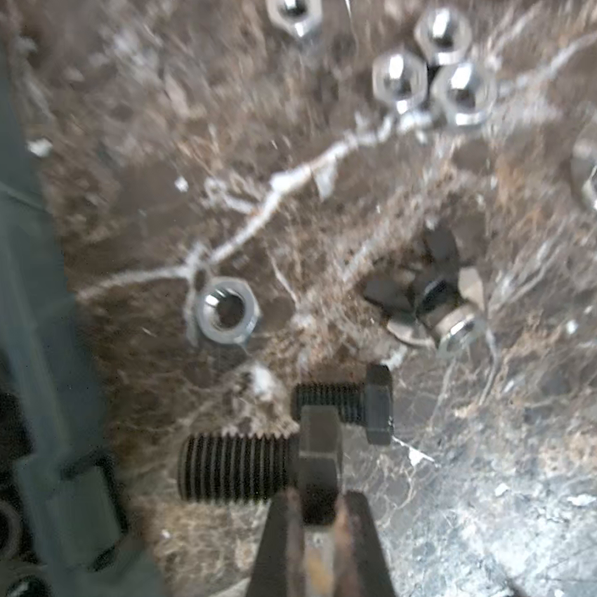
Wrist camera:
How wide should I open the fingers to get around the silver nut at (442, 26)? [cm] 2.3 cm
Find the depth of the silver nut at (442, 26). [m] 0.187 m
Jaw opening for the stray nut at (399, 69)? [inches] 0.8 in
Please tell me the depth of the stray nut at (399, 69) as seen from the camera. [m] 0.185 m
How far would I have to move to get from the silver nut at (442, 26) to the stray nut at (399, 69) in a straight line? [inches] 1.0 in
